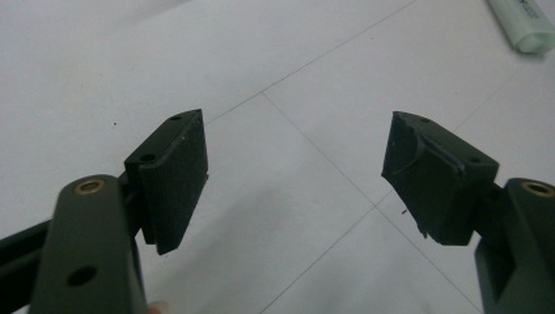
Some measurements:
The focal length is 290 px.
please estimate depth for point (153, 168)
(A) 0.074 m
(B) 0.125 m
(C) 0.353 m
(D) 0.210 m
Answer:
(A) 0.074 m
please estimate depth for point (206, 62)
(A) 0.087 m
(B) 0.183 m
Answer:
(B) 0.183 m
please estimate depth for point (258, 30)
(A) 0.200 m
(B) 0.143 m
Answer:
(A) 0.200 m
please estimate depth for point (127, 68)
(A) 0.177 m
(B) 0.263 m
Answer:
(A) 0.177 m
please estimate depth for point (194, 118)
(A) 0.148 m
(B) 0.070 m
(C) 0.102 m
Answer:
(C) 0.102 m
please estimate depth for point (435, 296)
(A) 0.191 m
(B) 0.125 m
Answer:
(B) 0.125 m
